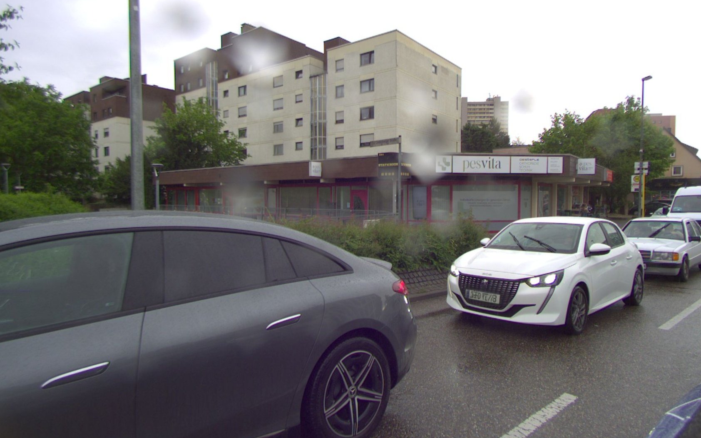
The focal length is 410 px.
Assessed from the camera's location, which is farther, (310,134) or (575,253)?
(310,134)

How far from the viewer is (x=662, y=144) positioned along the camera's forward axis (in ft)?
132

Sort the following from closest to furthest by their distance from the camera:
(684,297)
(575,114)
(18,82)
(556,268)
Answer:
1. (556,268)
2. (18,82)
3. (684,297)
4. (575,114)

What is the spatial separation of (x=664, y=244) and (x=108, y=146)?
67243mm

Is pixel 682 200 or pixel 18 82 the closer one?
pixel 18 82

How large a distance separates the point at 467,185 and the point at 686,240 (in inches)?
497

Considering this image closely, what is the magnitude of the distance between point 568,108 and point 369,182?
31889 millimetres

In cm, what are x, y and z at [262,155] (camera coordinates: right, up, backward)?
(-1124, 784, -5272)

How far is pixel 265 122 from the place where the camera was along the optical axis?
52110 mm

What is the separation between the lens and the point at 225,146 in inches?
1807

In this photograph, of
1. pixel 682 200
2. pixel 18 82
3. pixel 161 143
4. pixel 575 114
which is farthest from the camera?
pixel 575 114

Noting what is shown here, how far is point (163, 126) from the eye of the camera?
39.0 metres

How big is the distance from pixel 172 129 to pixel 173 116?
6.08 ft

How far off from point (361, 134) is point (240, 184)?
16.2m

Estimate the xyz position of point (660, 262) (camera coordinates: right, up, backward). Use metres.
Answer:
(6.77, -0.91, -9.09)

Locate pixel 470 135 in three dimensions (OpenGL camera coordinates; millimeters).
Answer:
(20066, 13558, -69205)

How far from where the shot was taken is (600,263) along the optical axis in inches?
223

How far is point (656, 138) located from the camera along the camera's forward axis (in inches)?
1674

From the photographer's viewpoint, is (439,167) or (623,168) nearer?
(439,167)

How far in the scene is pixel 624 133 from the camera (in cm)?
3716

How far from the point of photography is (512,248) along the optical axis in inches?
233

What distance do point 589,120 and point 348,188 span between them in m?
30.4

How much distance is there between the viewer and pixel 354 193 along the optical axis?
80.5 ft
